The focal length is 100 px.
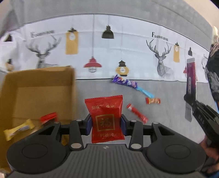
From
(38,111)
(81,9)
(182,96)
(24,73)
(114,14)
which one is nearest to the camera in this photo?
(24,73)

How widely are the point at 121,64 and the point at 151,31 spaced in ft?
0.818

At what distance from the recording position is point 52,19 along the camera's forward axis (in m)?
0.334

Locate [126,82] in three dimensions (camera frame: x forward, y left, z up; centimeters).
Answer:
(41.6, -8.3, 3.7)

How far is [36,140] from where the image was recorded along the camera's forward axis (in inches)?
2.17

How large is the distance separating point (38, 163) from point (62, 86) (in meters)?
0.357

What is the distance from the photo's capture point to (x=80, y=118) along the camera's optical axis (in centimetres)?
34.8

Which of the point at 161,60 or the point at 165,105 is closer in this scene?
the point at 165,105

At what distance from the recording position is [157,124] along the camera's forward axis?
8.9cm

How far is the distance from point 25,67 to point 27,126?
324 millimetres

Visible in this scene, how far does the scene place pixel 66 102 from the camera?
337 millimetres

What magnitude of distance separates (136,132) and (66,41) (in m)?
0.475

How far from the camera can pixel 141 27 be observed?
16.29 inches

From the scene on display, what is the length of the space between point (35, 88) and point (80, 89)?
0.631 ft

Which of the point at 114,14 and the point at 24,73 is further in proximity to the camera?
the point at 114,14

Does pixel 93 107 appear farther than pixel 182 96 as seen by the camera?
No

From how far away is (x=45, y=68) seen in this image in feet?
0.898

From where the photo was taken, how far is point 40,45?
1.271 feet

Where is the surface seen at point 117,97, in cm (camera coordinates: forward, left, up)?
(14.3, -1.5, -0.9)

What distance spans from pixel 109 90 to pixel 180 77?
470 millimetres

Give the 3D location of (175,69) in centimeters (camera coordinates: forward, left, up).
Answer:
(50.6, -41.5, 13.3)

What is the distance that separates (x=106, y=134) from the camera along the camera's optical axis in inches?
5.56

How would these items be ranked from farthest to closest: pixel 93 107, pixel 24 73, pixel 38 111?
pixel 38 111 > pixel 24 73 > pixel 93 107
